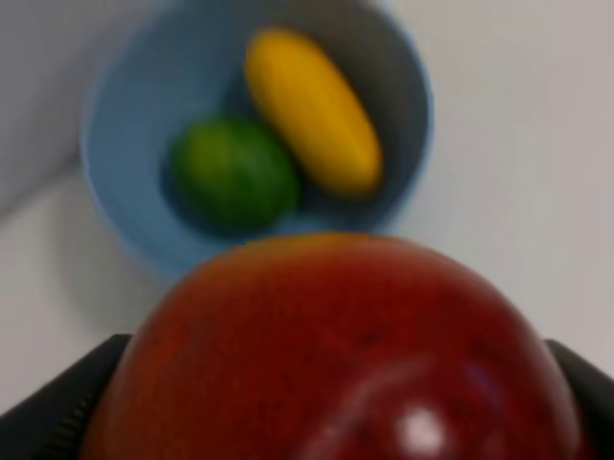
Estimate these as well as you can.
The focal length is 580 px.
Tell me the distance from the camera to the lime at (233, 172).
34.5 centimeters

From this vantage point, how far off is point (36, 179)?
41.2 centimeters

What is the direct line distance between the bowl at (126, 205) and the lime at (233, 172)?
6.8 centimeters

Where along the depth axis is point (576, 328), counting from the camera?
33.9 centimeters

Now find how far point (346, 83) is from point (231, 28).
8.4 centimeters

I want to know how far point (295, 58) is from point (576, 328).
23.3 centimeters

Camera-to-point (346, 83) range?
38.7 centimeters

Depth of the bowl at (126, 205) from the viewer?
35.2 centimeters

